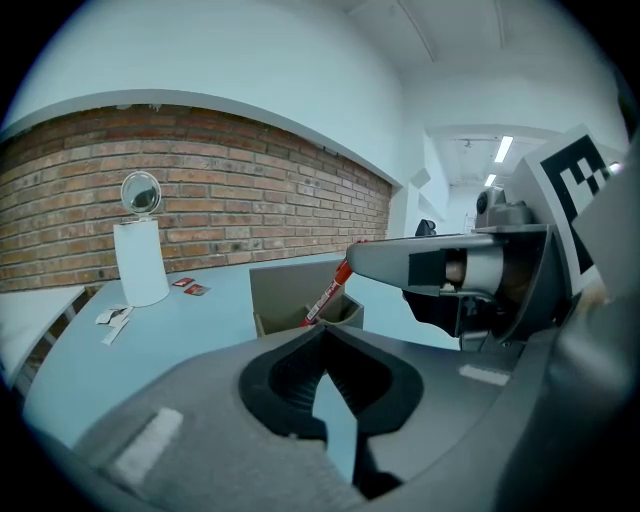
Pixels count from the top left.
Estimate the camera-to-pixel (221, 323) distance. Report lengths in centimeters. ~26.8 cm
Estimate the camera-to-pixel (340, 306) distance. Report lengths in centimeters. ~25.5 cm
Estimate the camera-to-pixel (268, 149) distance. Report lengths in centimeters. ~59.3 cm
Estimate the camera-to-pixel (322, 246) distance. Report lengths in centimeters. ~94.5 cm
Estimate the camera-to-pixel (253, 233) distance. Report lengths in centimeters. ~64.6 cm
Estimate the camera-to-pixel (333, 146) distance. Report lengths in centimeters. ~73.3 cm
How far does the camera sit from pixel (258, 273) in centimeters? ~17.5 cm
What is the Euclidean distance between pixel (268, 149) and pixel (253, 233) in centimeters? ~39.7 cm
